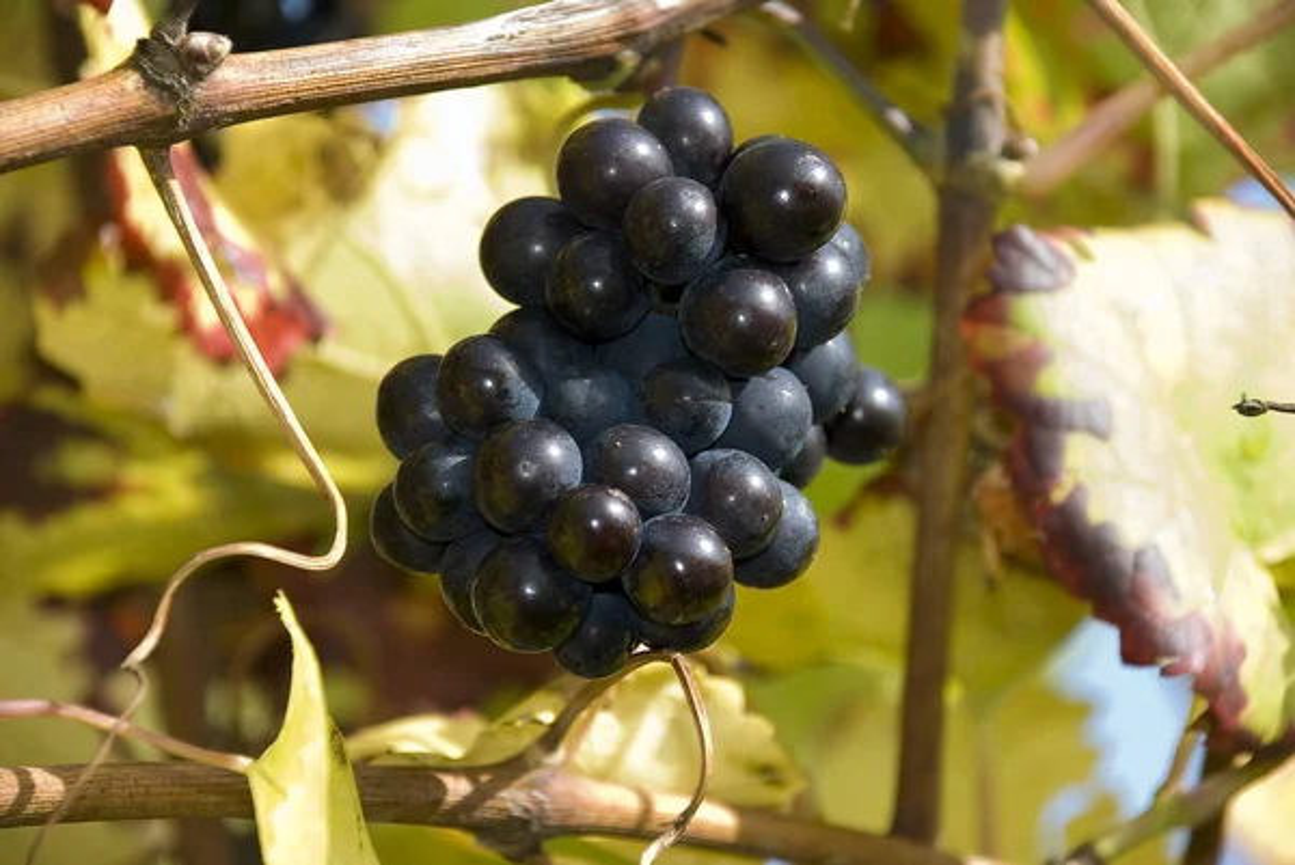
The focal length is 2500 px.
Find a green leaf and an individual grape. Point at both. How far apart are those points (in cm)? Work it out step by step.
Green leaf: pixel (618, 738), depth ≈ 36.5 cm
Individual grape: pixel (782, 199), depth ≈ 29.8 cm
Gap across the image ≈ 7.6 cm
Depth gap = 36.5 - 29.8 = 6.7 cm
Total distance = sqrt(gap across the image^2 + depth gap^2) = sqrt(7.6^2 + 6.7^2) = 10.1 cm
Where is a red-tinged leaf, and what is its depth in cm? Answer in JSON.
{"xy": [229, 251], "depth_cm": 40.1}
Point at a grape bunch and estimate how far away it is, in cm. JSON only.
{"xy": [639, 393], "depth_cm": 30.6}
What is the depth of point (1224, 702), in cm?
34.2
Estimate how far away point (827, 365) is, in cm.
32.2
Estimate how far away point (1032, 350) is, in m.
0.35
